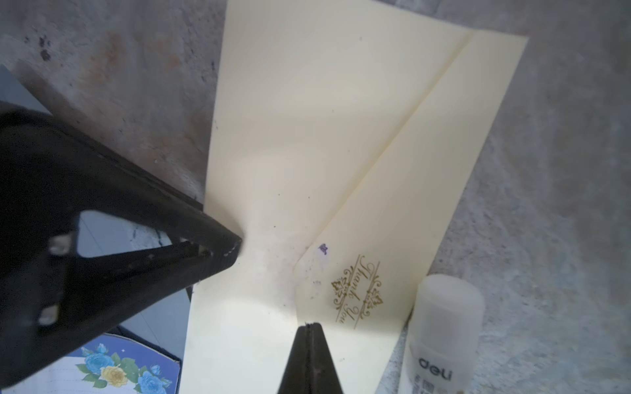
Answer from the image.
Q: Estimate how far the surface at (492, 206) lies from the surface at (446, 239) in the physical scene. In m, please. No need to be exact. Return JSON.
A: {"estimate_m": 0.02}
Q: how far away is the surface at (286, 99) from the camera in this shot
In m, please. No need to be exact. Return JSON.
A: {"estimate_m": 0.10}
Q: How far away does the surface at (507, 101) sit from the point where this was shot (m)? No need to be exact. Return JSON.
A: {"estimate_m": 0.09}
Q: What's the camera depth reading for the surface at (64, 367) (m)? No need to be exact. Return JSON.
A: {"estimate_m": 0.15}
Q: Let me know the depth of the surface at (446, 239). In m, please. No need to be exact. Return JSON.
A: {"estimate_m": 0.10}
Q: How far away does the surface at (89, 86) sit from the point where this was shot (m)? No need to be exact. Return JSON.
A: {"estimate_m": 0.12}
Q: Camera distance of the surface at (492, 206) (m)? No need to be exact. Return JSON.
A: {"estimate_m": 0.09}
